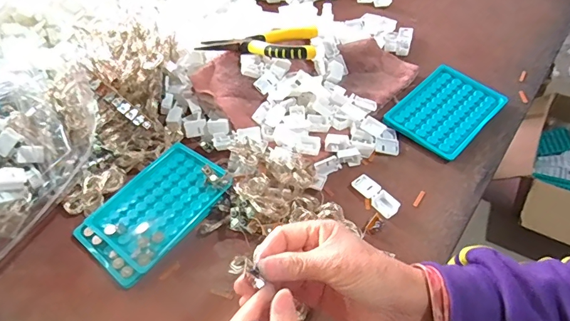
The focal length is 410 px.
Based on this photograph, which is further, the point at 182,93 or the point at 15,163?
the point at 182,93

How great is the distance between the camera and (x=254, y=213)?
401 mm

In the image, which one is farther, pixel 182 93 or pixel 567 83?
pixel 567 83

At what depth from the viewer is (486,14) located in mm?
641

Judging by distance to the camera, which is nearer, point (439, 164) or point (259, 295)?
point (259, 295)

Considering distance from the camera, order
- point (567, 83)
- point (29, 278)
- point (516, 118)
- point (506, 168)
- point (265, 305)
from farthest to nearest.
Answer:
point (567, 83)
point (506, 168)
point (516, 118)
point (29, 278)
point (265, 305)

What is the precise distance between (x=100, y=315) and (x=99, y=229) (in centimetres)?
8.3

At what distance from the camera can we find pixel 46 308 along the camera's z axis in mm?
387

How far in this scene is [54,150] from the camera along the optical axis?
0.470 meters

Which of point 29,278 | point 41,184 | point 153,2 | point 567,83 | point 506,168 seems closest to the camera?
point 29,278

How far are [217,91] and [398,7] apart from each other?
353mm

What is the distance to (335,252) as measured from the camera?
295mm

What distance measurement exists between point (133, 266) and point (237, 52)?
0.292 metres

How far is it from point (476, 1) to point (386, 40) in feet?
0.643

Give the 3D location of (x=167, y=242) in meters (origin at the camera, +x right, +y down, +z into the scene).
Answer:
(-0.114, 0.080, 0.399)

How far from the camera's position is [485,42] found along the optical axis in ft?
1.911

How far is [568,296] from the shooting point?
0.997 feet

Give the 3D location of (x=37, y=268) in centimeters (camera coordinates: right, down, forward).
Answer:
(-25.0, 10.9, 41.6)

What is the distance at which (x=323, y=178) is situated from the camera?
1.480ft

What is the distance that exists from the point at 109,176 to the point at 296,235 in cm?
25.3

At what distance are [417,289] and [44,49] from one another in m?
0.617

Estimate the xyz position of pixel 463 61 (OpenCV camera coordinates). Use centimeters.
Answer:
(25.1, -13.9, 57.6)

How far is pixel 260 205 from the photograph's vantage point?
39.9 centimetres
